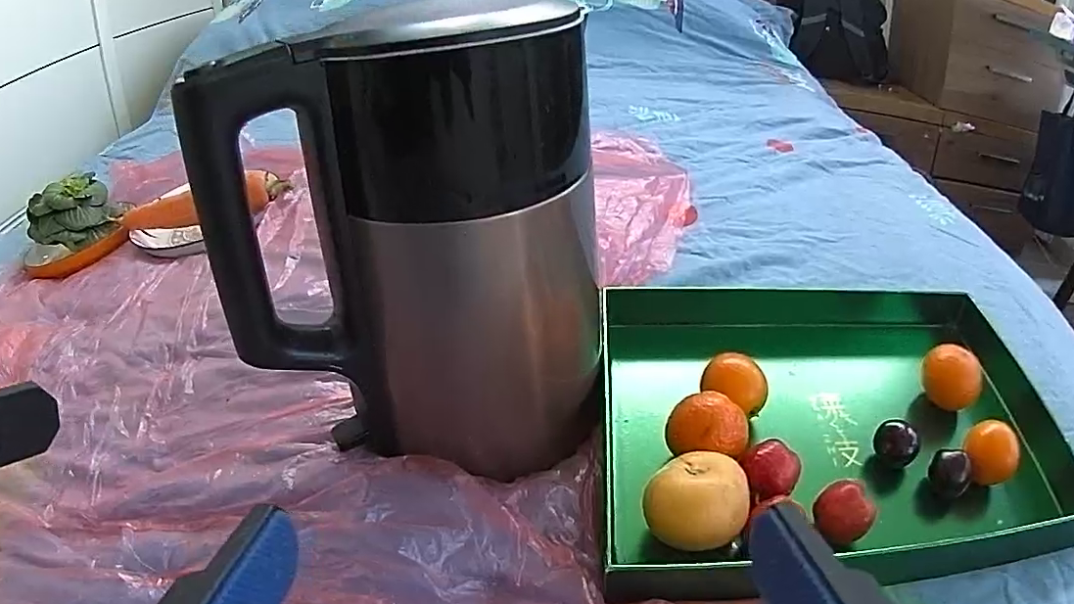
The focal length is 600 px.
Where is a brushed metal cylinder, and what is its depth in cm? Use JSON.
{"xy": [484, 312], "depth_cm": 27.1}
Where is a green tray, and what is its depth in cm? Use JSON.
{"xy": [837, 356], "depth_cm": 38.3}
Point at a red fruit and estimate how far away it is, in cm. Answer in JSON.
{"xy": [772, 467], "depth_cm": 28.0}
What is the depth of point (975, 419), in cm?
31.8
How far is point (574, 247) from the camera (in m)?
0.28
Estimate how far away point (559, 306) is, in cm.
28.9
